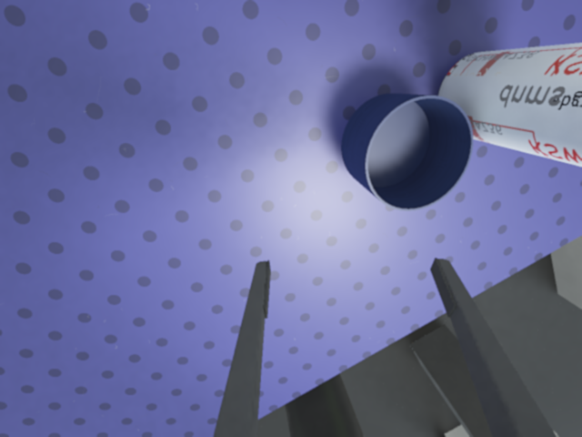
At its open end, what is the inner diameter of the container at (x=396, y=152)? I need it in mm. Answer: 64 millimeters
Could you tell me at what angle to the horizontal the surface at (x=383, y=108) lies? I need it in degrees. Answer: 89 degrees
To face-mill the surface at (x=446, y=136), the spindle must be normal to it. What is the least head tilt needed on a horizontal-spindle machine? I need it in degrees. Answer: 1 degree
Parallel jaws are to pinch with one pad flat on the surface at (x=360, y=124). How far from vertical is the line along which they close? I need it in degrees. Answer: 89 degrees
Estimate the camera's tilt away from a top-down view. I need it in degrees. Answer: 26 degrees
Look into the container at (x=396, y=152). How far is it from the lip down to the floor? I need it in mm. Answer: 42 millimeters
